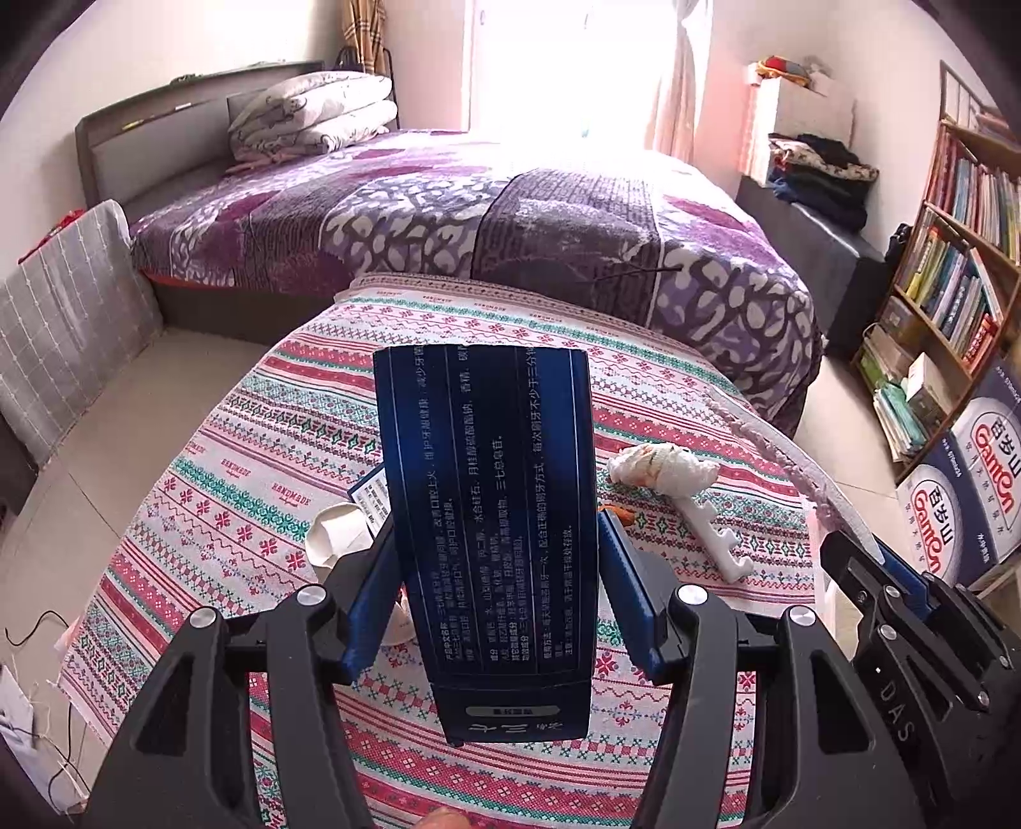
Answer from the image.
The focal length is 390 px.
Does the blue toothpaste box at (492, 530) fit in 3.1 cm of space side to side?
(1) Yes
(2) No
2
